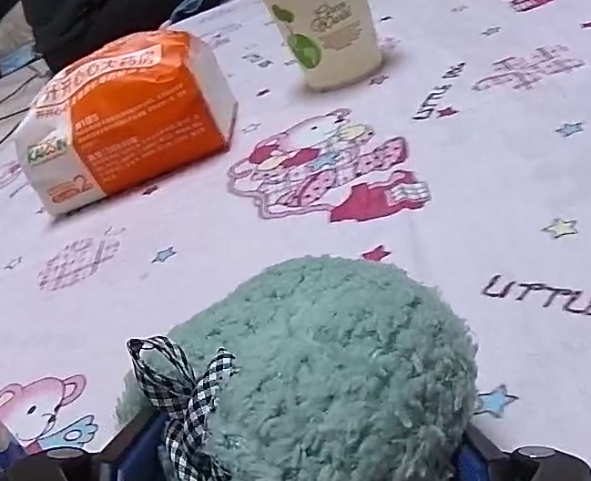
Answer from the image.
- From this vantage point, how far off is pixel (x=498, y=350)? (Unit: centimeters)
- ~20.2 cm
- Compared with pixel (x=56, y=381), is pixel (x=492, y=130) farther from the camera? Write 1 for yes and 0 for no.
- 1
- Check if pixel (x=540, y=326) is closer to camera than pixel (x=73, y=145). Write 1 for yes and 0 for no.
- 1
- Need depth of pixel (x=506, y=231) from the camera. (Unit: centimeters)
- ~25.0 cm
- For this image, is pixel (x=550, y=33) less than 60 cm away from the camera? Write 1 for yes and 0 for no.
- 1
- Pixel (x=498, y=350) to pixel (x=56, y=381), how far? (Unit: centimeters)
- ~17.5 cm
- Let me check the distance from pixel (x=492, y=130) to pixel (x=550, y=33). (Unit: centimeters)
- ~12.8 cm
